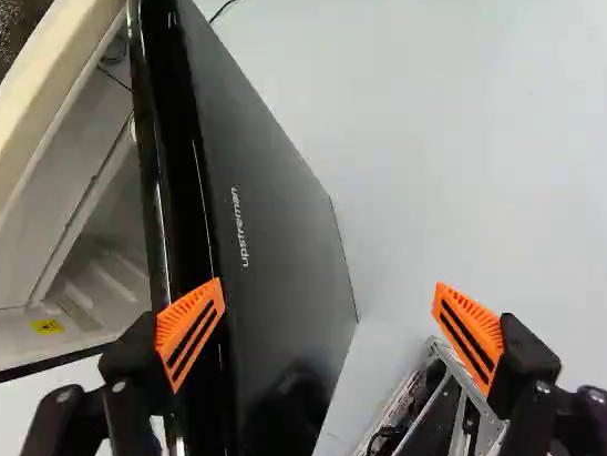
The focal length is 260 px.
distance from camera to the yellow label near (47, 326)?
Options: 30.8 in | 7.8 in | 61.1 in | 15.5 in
15.5 in
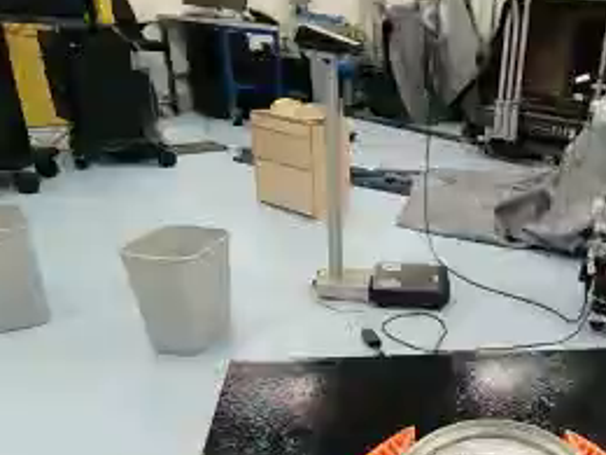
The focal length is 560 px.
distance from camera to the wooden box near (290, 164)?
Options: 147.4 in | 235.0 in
147.4 in
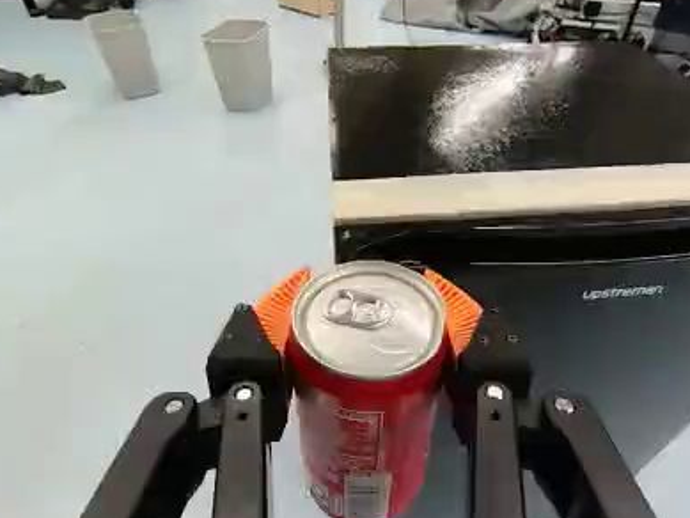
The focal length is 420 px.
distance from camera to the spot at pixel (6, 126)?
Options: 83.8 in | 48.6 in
83.8 in
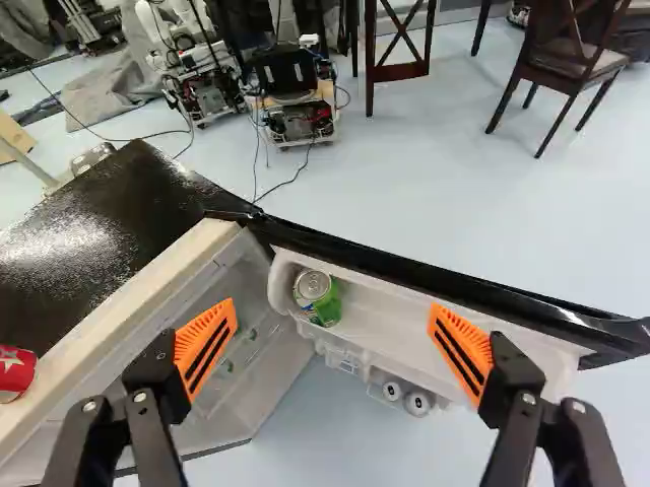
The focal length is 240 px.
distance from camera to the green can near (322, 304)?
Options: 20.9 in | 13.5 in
13.5 in
